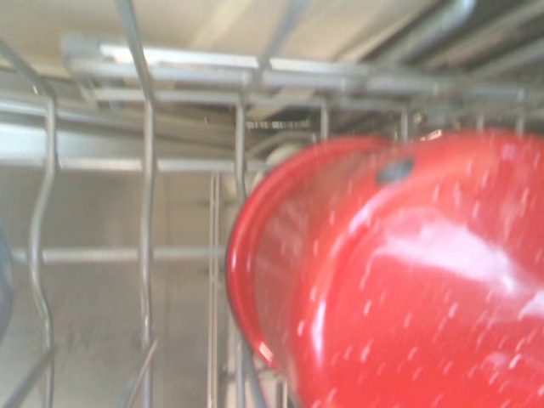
How far into the scene is the point at (194, 290), counting from the camera?
476 mm
Which is nearer to the camera, would you say: the point at (217, 381) or the point at (334, 320)?
the point at (334, 320)
Where along the depth axis is the point at (322, 324), counting from the camera?
102 mm
